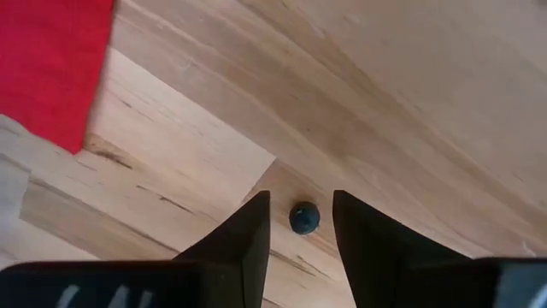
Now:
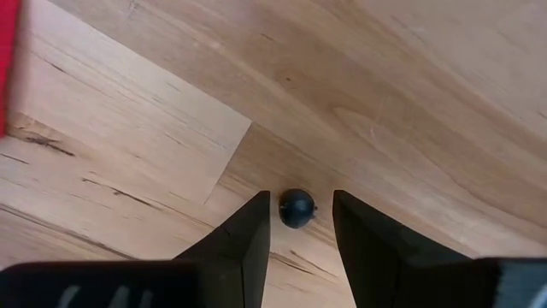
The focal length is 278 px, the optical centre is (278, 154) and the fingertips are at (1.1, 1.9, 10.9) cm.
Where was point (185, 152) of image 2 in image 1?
[220, 175]
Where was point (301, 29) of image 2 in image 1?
[322, 93]
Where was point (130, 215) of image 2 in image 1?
[171, 216]
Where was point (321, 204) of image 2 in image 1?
[324, 222]
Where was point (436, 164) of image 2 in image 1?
[423, 204]
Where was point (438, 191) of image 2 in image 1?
[424, 225]
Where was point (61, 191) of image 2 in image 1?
[119, 193]
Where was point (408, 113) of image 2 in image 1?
[404, 164]
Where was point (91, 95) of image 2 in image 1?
[149, 125]
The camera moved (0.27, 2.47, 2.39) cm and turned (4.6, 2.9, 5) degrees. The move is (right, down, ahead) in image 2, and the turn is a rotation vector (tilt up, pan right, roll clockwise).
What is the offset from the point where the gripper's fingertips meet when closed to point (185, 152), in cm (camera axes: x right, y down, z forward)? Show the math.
Same point in image 1: (220, 175)
Lens distortion: small
Without the rotation = (220, 175) rotated by (-4.6, -2.9, -5) degrees = (208, 204)
Disparity in y = 204 − 152 = 52 px
Pixels from centre = 204 − 154 = 50 px
Depth = (focal length × move down − pixels from centre × move ahead) / disparity = (278 × 2.47 − 50 × 2.39) / 52 = (686.66 − 119.5) / 52 = 567.16 / 52 = 10.9 cm
Right of the camera = (x − centre x) × depth / focal length = (185 − 278) × 10.9 / 278 = -3.6 cm
Down from the camera = (y − centre y) × depth / focal length = (152 − 154) × 10.9 / 278 = -0.1 cm
From the fingertips = (right, down, depth) − fingertips = (-3.6, -0.1, 10.9) − (1.1, 1.9, 10.9) = (-4.7, -2.0, 0.0) cm
Would the fingertips close on that exact spot? maybe
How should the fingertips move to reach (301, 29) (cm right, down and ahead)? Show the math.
Same point in image 1: (322, 93)
Lens distortion: small
Without the rotation = (322, 93) rotated by (-4.6, -2.9, -5) degrees = (303, 113)
Disparity in y = 113 − 29 = 84 px
Pixels from centre = 113 − 154 = -41 px
Depth = (focal length × move down − pixels from centre × move ahead) / disparity = (278 × 2.47 − (-41) × 2.39) / 84 = (686.66 − (-97.99)) / 84 = 784.65 / 84 = 9.3 cm
Right of the camera = (x − centre x) × depth / focal length = (301 − 278) × 9.3 / 278 = 0.8 cm
Down from the camera = (y − centre y) × depth / focal length = (29 − 154) × 9.3 / 278 = -4.2 cm
From the fingertips = (right, down, depth) − fingertips = (0.8, -4.2, 9.3) − (1.1, 1.9, 10.9) = (-0.3, -6.1, -1.6) cm
Would the fingertips close on that exact spot? no
